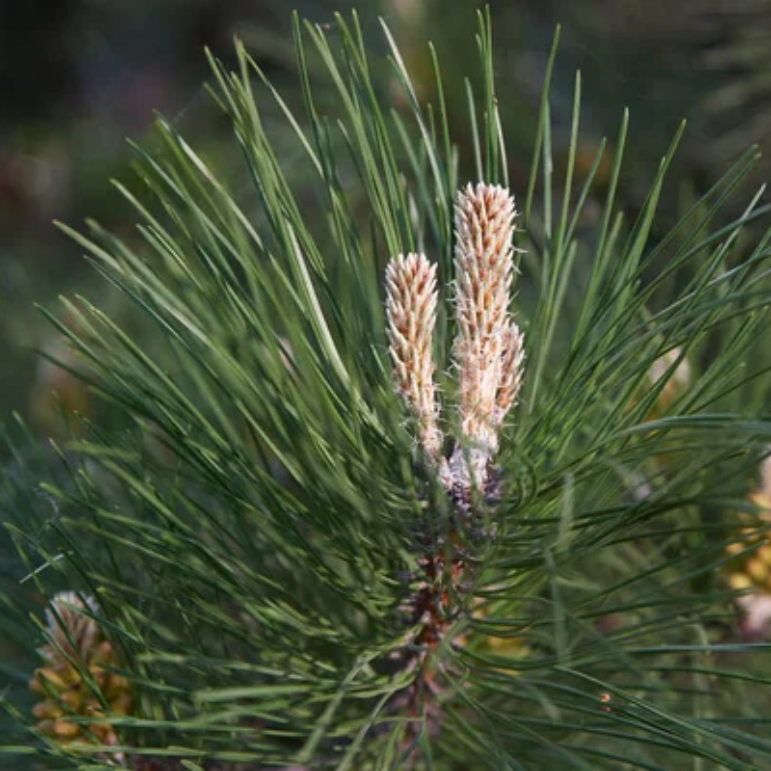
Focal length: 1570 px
Let me know the depth of the yellow pine cone at (78,677).
Answer:
43.5 centimeters
What's the distance from my viewpoint to the surface at (340,498)?
Answer:
40.9 centimeters
If I'm looking through this camera, how far away is the surface at (238,365)?
Answer:
39.6 centimeters
Camera distance of the surface at (432,571)?
Answer:
42.6 centimeters
Estimate the camera's range to the surface at (399,532).
Answer:
41.5 centimeters
